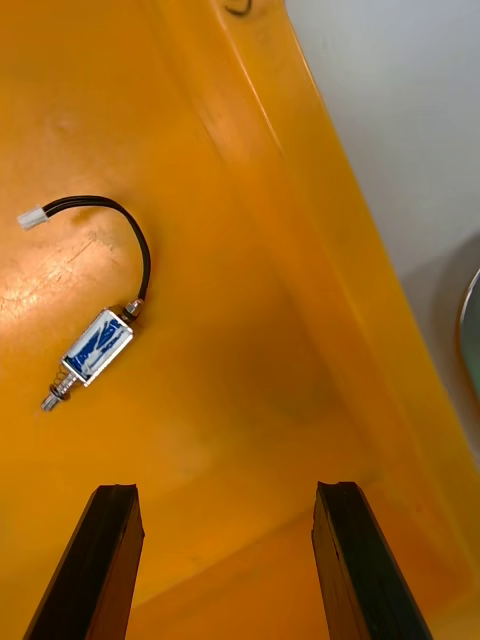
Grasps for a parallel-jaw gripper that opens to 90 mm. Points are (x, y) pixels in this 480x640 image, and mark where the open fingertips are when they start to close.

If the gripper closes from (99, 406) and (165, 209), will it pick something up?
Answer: No

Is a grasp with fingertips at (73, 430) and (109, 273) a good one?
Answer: Yes

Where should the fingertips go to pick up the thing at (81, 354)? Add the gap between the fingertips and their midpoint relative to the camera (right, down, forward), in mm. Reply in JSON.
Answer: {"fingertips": [[48, 329], [120, 383]], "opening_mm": 38, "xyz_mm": [-62, 20, 166]}

